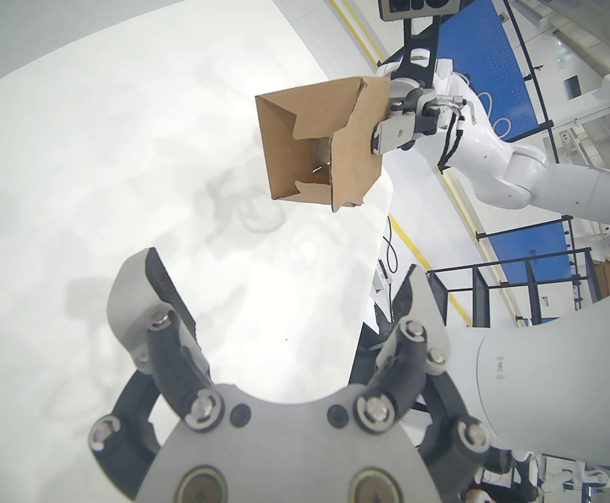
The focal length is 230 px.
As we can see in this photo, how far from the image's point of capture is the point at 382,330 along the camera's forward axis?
35.96 inches

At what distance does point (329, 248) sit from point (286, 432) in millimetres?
400

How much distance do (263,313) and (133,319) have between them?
0.25 m

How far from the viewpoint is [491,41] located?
1829 millimetres

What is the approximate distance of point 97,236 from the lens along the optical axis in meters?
0.21

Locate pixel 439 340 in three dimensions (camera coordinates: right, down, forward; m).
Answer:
(0.054, 0.031, 0.081)

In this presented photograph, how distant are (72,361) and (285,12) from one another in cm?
230.6

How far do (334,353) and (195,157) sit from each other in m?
0.38

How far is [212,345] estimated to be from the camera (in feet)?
0.87

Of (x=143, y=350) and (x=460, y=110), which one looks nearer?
(x=143, y=350)

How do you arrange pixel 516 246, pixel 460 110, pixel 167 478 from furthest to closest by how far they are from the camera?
pixel 516 246 → pixel 460 110 → pixel 167 478

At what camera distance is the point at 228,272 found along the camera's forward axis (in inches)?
11.66

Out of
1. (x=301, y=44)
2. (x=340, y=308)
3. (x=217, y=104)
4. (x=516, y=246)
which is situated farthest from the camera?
(x=516, y=246)

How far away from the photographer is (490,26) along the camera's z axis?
175.5cm

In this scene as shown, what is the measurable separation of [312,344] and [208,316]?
0.596 ft

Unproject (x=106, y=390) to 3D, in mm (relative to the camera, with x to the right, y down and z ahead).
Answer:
(-167, 122, 194)

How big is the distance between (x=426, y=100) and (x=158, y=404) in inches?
14.96

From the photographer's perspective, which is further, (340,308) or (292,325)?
(340,308)

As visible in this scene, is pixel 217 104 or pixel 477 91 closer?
pixel 217 104

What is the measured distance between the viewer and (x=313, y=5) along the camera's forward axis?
1810 millimetres

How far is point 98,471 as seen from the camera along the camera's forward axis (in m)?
0.17

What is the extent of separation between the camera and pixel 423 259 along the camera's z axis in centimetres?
210.6

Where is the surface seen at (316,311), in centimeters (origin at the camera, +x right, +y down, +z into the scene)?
(4.2, 9.6, 38.9)
